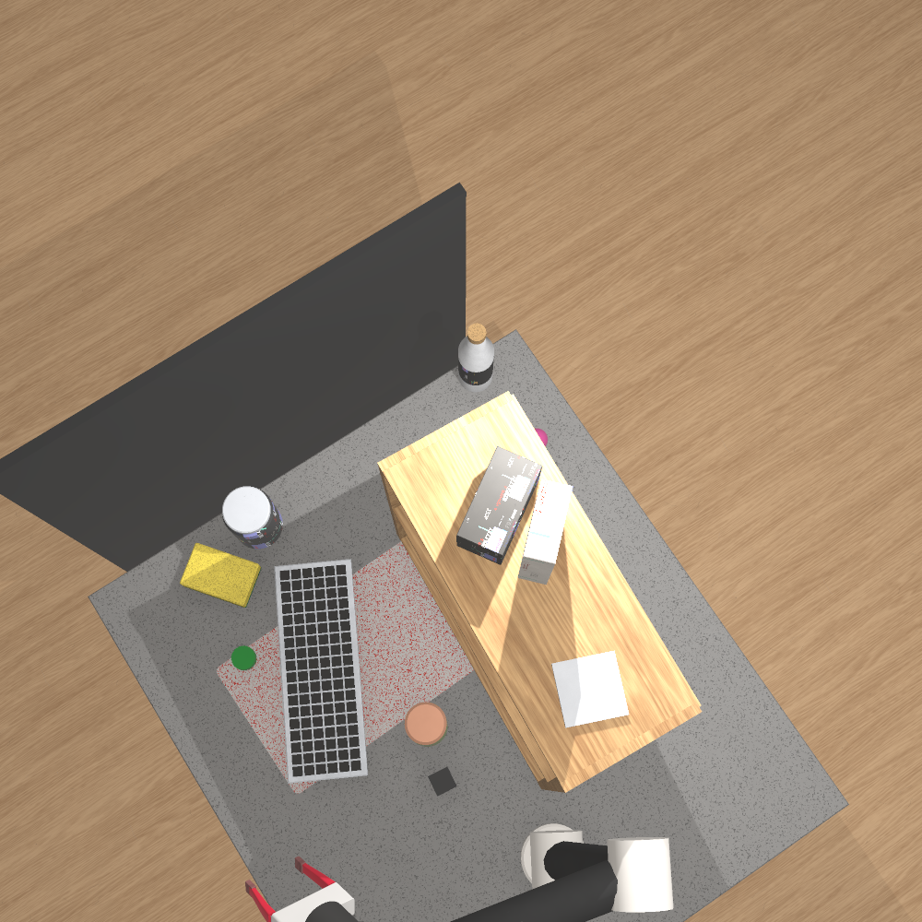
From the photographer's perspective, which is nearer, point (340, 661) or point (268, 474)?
point (340, 661)

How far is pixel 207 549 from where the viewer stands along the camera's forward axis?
7.164ft

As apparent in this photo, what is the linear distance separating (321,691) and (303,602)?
15.0cm

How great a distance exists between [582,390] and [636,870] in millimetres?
1532

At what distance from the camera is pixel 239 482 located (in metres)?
2.78

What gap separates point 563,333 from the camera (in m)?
3.06

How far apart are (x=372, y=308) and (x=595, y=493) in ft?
1.71

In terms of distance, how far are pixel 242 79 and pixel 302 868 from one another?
202.3 centimetres

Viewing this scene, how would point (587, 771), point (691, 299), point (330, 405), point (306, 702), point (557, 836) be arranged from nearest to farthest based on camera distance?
point (587, 771) → point (557, 836) → point (306, 702) → point (330, 405) → point (691, 299)

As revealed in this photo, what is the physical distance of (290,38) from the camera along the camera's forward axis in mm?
3242

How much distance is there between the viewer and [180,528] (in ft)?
9.24

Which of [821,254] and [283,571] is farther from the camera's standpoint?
[821,254]

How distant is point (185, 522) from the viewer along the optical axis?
9.187ft

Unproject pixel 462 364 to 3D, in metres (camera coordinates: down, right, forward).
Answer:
(-0.160, 0.002, 2.164)

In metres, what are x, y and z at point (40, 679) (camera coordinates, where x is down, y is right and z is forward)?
(0.481, -0.929, 2.869)

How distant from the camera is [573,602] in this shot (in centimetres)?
167.6

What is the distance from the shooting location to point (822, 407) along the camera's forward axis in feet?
9.88
